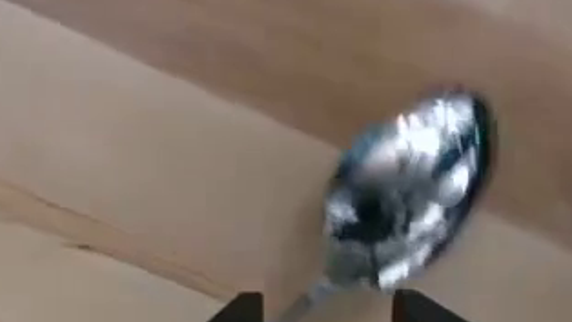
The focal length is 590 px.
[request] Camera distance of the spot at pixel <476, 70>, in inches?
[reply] approx. 5.8 in
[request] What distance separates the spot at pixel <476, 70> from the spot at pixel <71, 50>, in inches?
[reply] approx. 4.0 in
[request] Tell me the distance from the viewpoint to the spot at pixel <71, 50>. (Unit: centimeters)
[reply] approx. 15.2 cm
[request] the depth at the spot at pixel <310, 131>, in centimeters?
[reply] approx. 15.3 cm
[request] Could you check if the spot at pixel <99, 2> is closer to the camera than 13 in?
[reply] yes
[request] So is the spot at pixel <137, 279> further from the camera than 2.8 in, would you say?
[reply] yes
